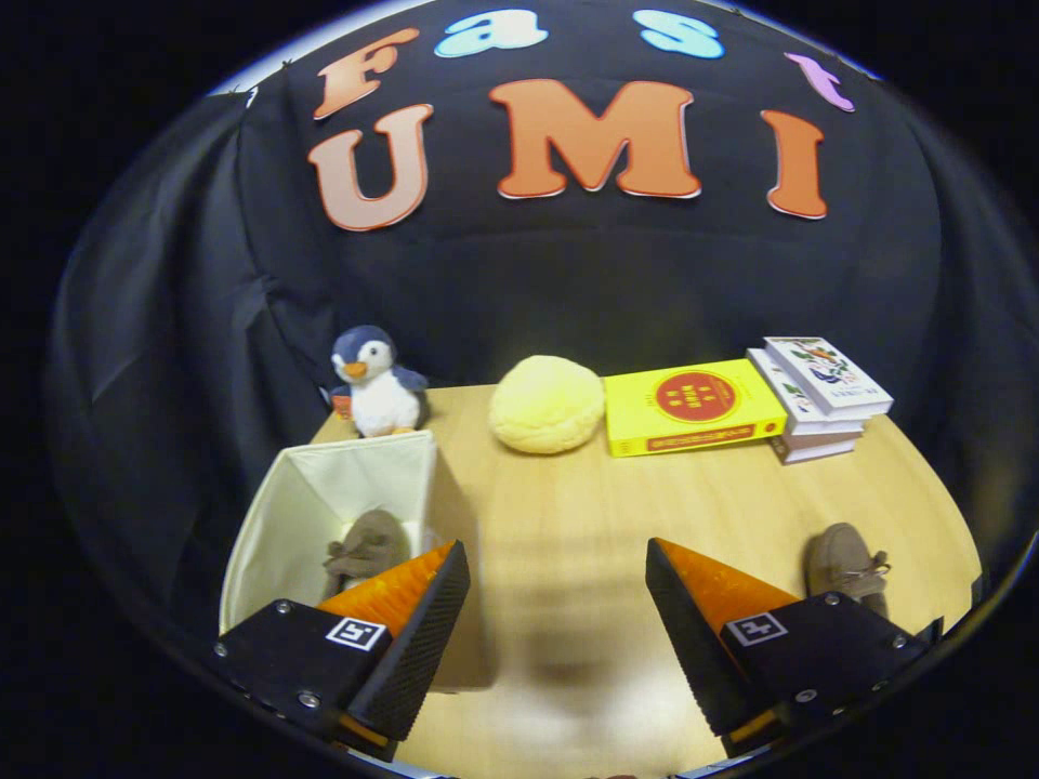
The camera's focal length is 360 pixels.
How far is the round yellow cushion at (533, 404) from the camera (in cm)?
50.0
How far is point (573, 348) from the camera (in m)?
0.75
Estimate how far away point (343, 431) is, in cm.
60.8
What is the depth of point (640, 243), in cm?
59.4
